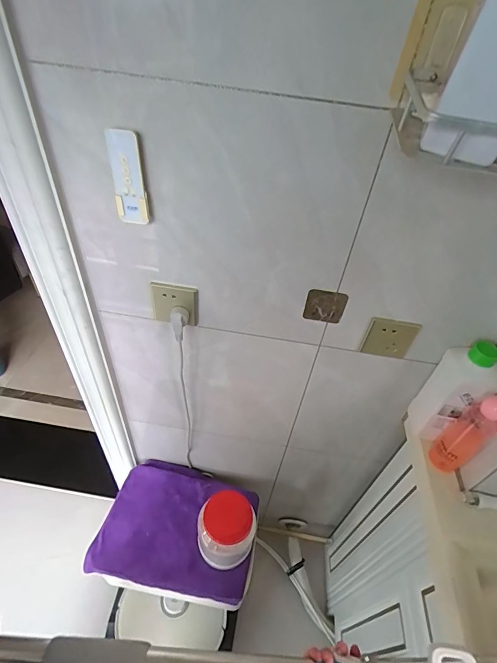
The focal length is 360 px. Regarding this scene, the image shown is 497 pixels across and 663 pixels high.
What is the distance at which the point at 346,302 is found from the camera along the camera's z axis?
618 millimetres

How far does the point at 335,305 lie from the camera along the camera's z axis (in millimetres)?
629

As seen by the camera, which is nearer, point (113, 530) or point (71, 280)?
point (71, 280)

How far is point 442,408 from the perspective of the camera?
0.66m

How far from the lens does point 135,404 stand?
3.254ft

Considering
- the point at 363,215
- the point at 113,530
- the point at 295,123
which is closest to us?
the point at 295,123

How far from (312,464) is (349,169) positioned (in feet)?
2.70

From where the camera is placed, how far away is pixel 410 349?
0.67 m

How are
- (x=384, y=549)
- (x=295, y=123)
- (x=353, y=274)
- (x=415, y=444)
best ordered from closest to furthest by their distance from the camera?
(x=295, y=123), (x=353, y=274), (x=415, y=444), (x=384, y=549)

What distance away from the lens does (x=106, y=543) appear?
971mm

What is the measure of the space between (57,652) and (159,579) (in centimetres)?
52.3

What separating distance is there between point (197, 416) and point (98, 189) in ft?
2.02

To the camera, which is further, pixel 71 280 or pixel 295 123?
pixel 71 280

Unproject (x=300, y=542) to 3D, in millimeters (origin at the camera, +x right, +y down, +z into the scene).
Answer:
(193, 777, 1317)

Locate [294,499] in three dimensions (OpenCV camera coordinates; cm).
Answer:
(16.9, 61.7, 131.6)

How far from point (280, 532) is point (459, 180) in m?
1.29

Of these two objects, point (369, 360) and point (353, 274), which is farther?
point (369, 360)

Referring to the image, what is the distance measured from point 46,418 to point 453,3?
2.01 metres

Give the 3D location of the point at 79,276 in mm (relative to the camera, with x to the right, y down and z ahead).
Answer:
(-311, -101, 658)

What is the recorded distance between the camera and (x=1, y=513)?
145.2 centimetres

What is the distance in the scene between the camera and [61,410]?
1.81 meters

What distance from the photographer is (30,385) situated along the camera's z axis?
1.92 m

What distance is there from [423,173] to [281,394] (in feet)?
1.75
